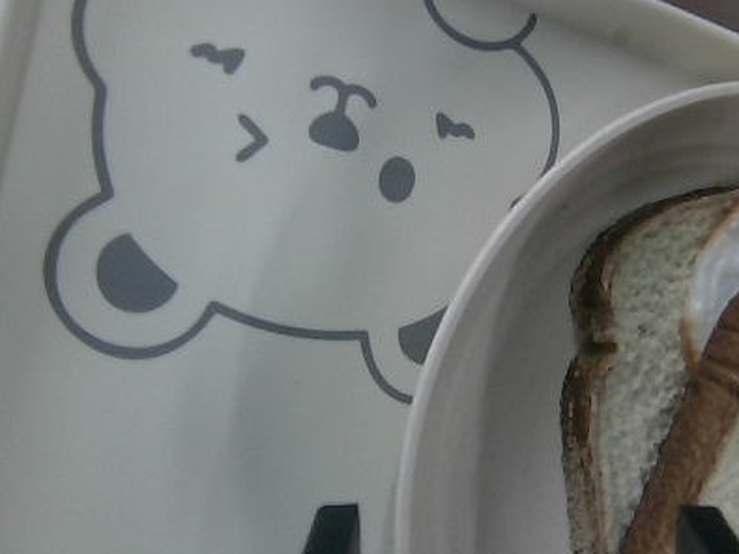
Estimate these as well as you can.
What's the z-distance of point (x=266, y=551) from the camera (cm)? About 20.5 cm.
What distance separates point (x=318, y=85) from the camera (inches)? Roughly 7.9 in.
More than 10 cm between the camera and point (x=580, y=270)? Yes
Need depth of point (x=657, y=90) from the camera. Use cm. It's about 22.8 cm away.
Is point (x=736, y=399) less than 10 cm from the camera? No
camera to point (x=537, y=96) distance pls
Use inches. About 8.5 in from the camera.
